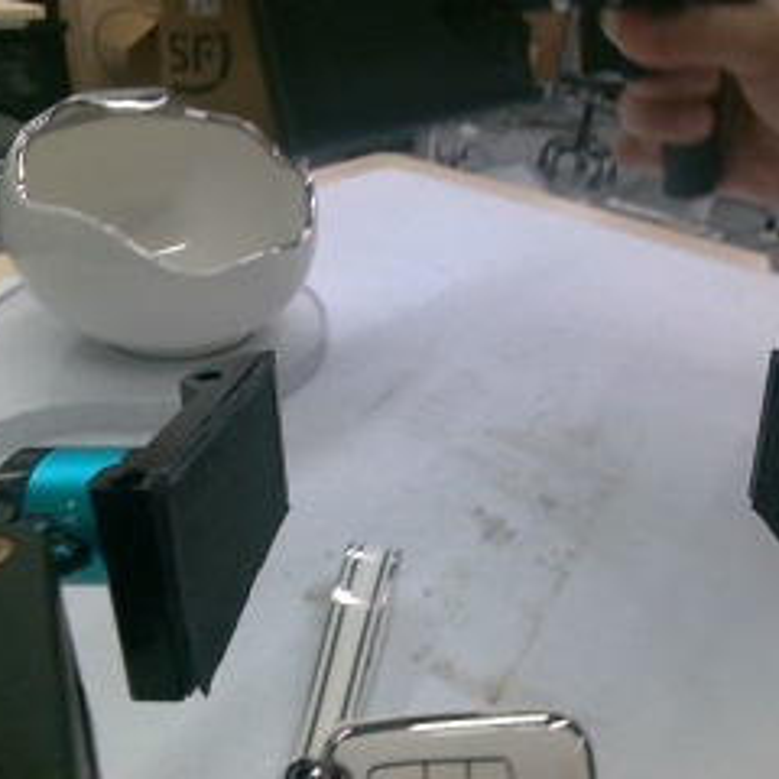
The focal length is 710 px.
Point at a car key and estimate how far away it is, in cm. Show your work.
Position in the image: (358, 608)
Edge pixels: (319, 658), (369, 671)
Size in the image = √((369 − 319)² + (671 − 658)²) = 52 px
True size ≈ 1.5 cm
Distance = focal length × true size ÷ size in the image = 710 × 1.5 ÷ 52 = 20.5 cm
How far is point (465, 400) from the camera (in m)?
0.354
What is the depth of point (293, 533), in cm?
26.1
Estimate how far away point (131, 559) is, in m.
0.065
